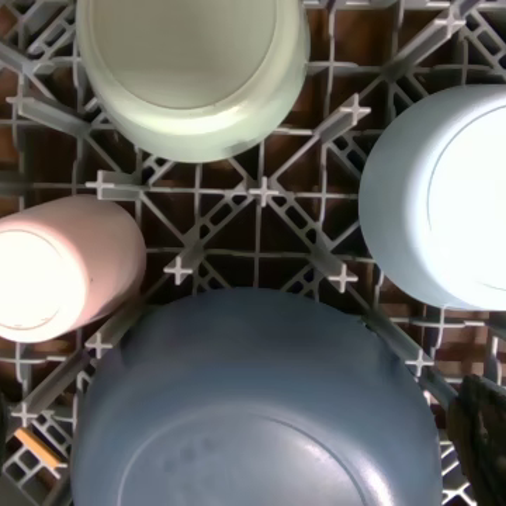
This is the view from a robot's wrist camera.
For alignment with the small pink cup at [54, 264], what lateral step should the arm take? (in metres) left 0.072 m
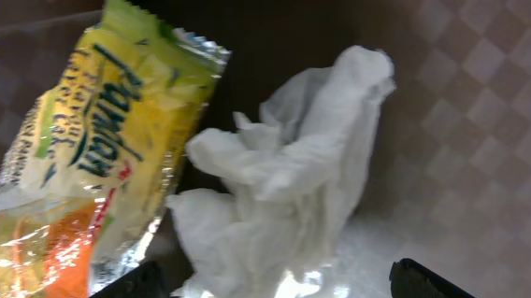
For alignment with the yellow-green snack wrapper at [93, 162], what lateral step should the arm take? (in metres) left 0.059 m
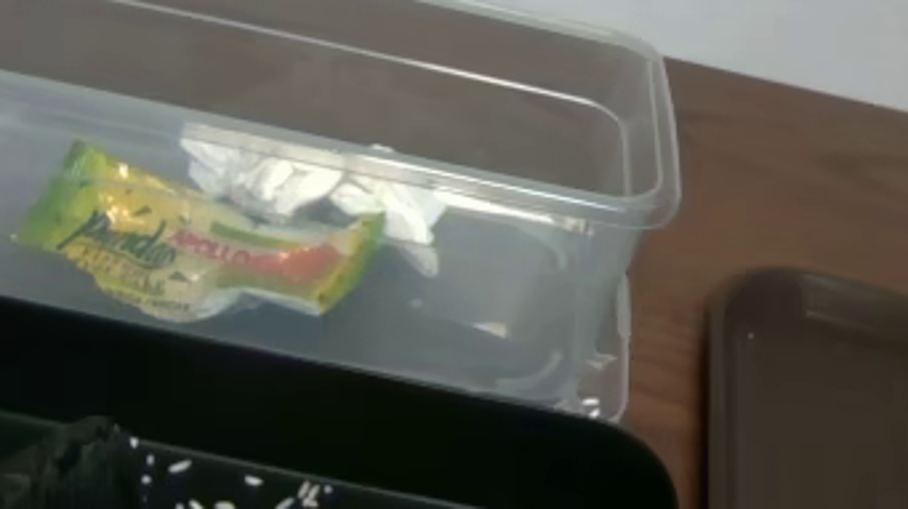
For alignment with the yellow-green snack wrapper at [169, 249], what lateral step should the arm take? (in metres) left 0.121 m
